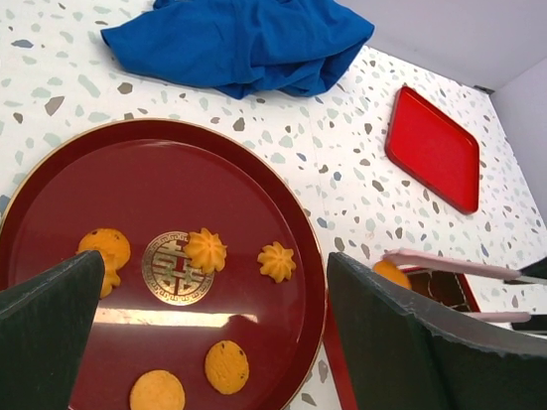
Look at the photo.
If motion from the cookies's position to the gold emblem's position continued one more equal step, would it end up to the left or right of the gold emblem?
Answer:
Left.
Keeping the cookies visible while masking the gold emblem, from which side of the image should a card slide in: right or left?
Answer:
Left.
